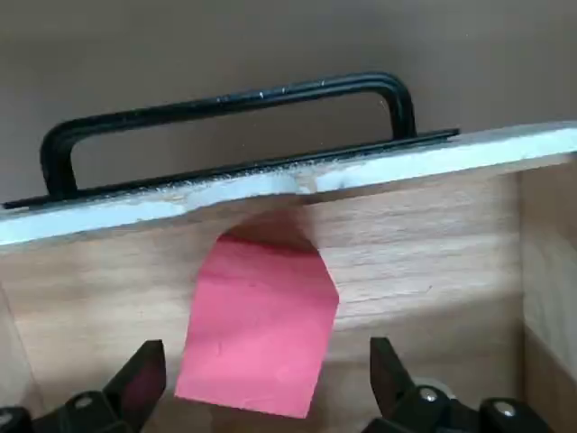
the black bar handle at (60,139) vertical misalignment, end effector frame: Up: 8.9 cm.
depth to the black bar handle at (60,139): 15.4 cm.
lateral move to align with the black bar handle at (60,139): Left: 9.4 cm.
